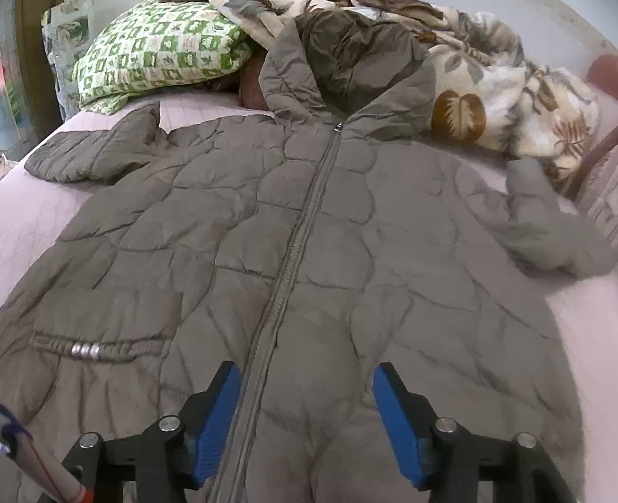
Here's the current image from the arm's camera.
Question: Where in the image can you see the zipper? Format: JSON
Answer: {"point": [297, 258]}

